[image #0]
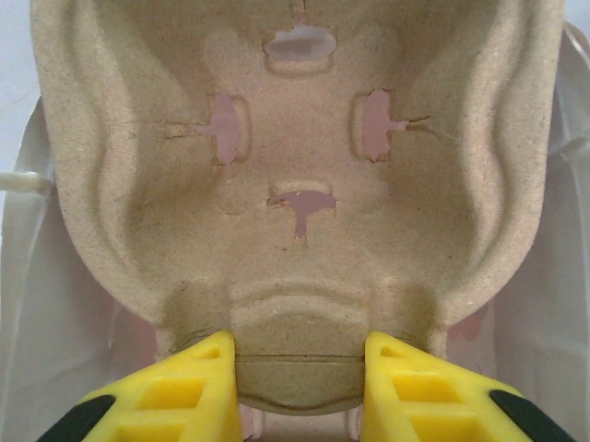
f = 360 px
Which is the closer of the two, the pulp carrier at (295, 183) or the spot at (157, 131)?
The spot at (157, 131)
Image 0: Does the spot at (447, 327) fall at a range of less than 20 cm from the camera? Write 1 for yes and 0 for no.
1
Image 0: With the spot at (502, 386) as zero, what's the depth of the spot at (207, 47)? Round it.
4 cm
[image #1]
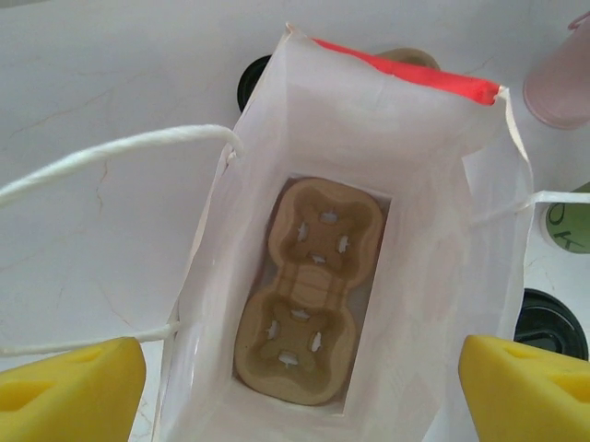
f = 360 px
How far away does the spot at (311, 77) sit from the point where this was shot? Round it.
19 cm
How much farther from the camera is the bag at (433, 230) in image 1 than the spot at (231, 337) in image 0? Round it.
16 cm
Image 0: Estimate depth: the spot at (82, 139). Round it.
8 cm
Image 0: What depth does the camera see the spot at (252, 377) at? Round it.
9 cm
